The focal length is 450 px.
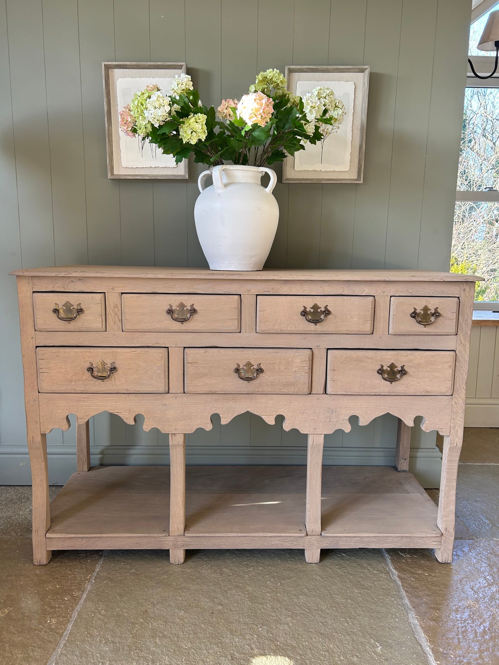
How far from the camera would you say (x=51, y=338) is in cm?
147

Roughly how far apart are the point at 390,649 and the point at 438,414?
2.34 ft

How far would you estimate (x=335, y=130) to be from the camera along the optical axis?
6.43 feet

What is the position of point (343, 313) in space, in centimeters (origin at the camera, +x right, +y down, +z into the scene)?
(31, -6, 149)

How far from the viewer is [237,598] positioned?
1438 mm

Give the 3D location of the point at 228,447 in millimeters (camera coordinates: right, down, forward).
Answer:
(-101, 552, 2184)

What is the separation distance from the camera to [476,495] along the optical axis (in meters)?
2.12

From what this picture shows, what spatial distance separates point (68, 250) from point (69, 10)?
3.27ft

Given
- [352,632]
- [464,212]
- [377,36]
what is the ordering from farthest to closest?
[464,212] → [377,36] → [352,632]

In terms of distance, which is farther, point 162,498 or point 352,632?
point 162,498

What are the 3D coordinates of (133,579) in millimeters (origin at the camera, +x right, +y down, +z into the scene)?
(-389, 829, 1518)

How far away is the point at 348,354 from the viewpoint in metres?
1.51

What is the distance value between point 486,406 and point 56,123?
2.91 m

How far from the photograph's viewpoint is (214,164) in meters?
1.89

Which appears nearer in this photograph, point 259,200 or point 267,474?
point 259,200

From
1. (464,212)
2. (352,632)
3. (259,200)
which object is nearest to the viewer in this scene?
(352,632)

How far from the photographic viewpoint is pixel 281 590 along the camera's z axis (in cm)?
148

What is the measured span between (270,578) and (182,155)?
1480 mm

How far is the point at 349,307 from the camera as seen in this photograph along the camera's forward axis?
1.49m

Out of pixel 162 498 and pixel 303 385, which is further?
pixel 162 498

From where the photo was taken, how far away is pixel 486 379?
9.55ft

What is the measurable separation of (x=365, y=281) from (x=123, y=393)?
0.88 meters

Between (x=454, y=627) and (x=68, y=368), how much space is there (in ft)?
4.68
